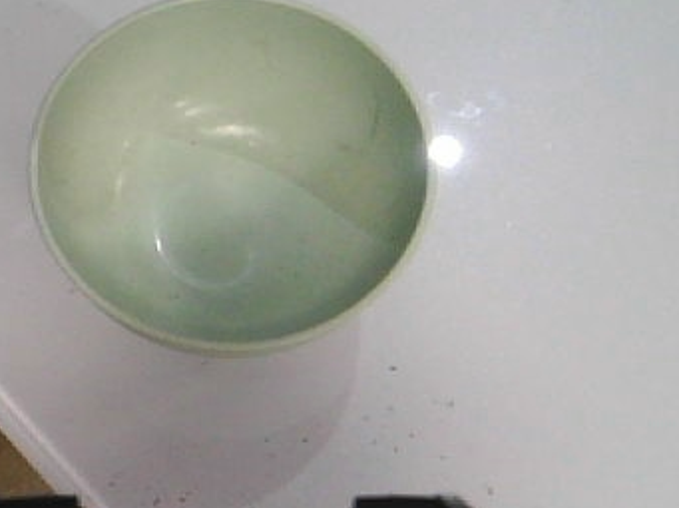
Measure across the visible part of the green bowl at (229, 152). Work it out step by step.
Physical size ~ 12.6 cm
Edges: (97, 38), (361, 303)
Size in pixels = sqrt((361 - 97)**2 + (303 - 38)**2) = 374 px
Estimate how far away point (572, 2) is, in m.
0.418
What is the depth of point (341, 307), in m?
0.306
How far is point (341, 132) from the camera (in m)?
0.354
